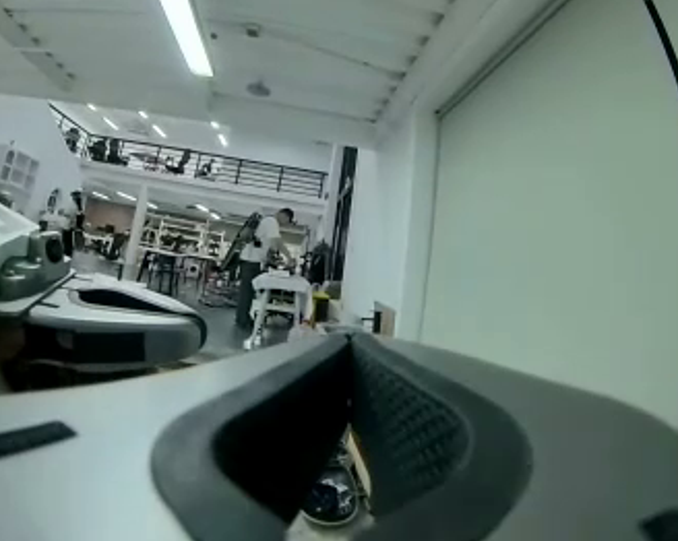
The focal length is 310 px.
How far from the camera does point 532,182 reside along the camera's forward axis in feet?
4.264

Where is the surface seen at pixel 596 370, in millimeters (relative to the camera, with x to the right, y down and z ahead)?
(903, 413, 952)

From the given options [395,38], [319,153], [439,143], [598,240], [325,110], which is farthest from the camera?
[319,153]

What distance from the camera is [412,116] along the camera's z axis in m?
2.384

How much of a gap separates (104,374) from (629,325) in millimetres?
1285

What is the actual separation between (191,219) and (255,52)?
3111 millimetres

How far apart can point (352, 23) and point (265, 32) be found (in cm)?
73.1

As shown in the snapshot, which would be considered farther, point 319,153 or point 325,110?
point 319,153

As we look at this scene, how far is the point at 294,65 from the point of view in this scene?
7.896ft

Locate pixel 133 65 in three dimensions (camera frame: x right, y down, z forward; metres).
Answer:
(-2.242, -2.026, 2.490)

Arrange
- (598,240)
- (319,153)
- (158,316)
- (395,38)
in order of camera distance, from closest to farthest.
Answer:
(158,316) → (598,240) → (395,38) → (319,153)

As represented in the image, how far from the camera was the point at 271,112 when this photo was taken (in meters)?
3.266

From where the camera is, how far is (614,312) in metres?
0.892

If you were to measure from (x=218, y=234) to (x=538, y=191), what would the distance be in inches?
178.54

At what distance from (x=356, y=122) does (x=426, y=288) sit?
2.188 metres

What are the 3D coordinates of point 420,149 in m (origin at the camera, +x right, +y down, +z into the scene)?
(0.669, -0.960, 2.343)

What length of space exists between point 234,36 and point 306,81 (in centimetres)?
85.1

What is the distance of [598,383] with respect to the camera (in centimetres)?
93.8

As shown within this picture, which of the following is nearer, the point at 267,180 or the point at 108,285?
the point at 108,285

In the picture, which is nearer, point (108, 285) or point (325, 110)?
point (108, 285)

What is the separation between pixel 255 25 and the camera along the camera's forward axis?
190.6 cm

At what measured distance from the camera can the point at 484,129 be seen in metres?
1.683

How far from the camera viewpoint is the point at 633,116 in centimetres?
74.1
